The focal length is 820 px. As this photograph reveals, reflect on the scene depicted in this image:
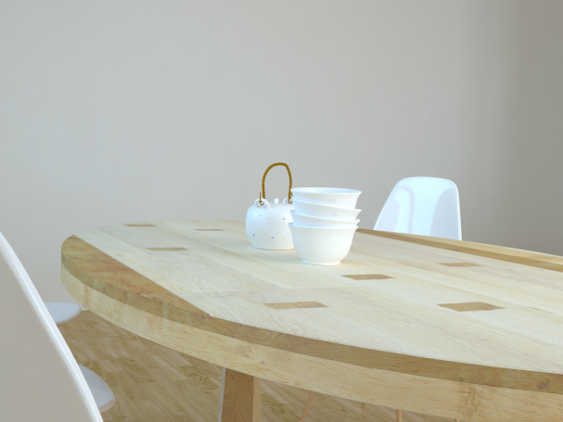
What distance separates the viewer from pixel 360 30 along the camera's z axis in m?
5.60

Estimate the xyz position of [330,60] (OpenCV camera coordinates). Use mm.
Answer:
(333, -1015, 5527)

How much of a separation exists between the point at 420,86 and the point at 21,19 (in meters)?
2.70

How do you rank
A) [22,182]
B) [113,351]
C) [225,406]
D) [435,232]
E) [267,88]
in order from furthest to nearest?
[267,88]
[22,182]
[113,351]
[435,232]
[225,406]

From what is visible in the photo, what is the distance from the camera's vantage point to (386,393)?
0.96 meters

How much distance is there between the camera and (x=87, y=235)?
2208 millimetres

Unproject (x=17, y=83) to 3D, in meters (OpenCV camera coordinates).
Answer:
(-1.51, -0.73, 4.77)

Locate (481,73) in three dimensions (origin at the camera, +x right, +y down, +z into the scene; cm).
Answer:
(149, -102, 601)

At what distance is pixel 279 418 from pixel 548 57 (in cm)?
431

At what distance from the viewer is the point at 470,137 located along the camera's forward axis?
6.01 m

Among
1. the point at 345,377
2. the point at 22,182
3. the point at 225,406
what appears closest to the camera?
the point at 345,377

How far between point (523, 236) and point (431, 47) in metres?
1.64

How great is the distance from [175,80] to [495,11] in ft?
8.24

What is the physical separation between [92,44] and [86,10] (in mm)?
200

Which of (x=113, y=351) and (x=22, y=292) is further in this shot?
(x=113, y=351)

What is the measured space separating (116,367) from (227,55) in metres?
2.33

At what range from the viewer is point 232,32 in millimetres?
5244

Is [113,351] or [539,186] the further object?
[539,186]

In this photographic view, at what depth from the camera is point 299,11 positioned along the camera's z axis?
5411 millimetres

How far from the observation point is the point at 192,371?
12.0 ft

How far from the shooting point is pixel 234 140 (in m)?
5.30

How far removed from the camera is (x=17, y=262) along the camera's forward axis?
2.21 ft

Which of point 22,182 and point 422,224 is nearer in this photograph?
point 422,224
